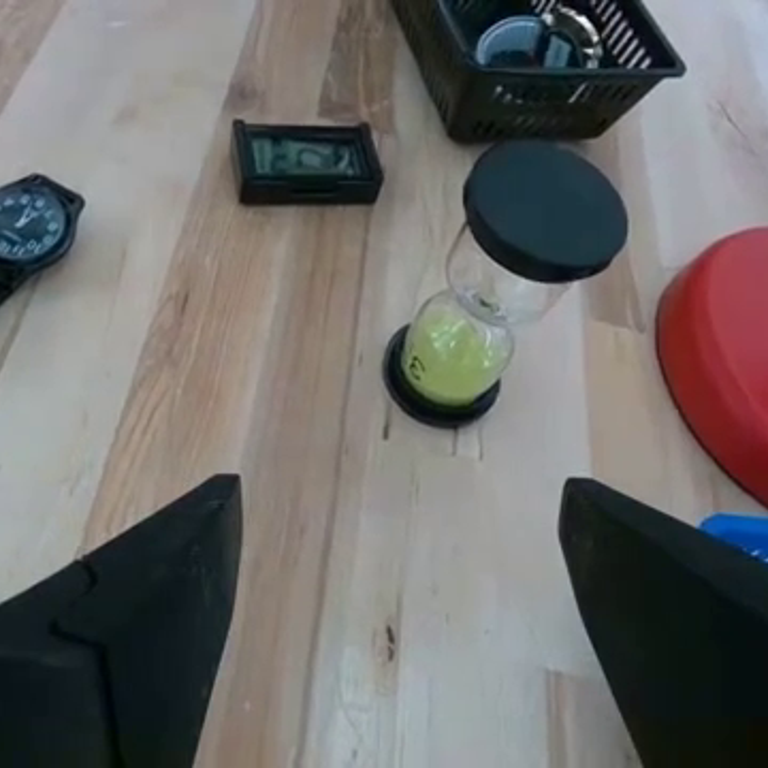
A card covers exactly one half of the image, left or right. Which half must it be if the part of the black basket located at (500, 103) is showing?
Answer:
left
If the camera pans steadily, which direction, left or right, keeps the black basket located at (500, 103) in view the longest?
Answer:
right
